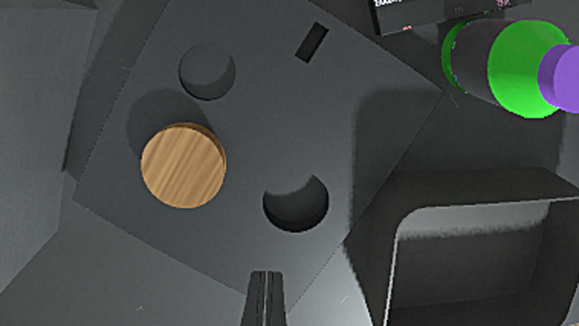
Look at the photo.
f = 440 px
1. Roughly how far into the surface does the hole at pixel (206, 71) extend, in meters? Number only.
0.006
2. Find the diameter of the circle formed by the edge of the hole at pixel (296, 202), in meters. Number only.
0.042
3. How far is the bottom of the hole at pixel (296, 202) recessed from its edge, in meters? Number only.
0.016
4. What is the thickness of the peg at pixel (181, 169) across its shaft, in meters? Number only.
0.049
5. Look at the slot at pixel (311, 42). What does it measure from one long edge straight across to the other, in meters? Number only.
0.009
